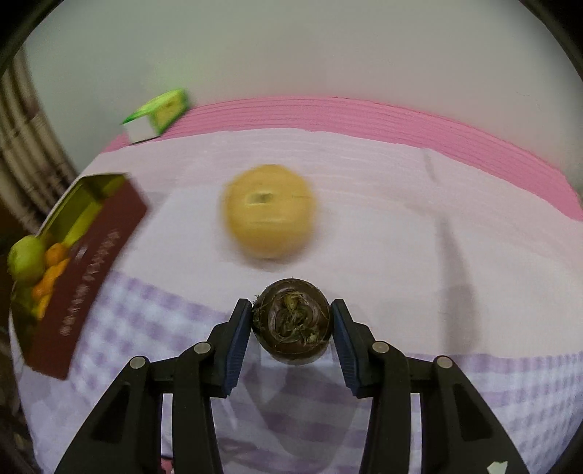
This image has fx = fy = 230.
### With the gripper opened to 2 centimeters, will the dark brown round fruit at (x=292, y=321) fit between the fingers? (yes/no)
no

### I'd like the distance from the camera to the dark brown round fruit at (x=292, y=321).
Roughly 9.9 centimeters.

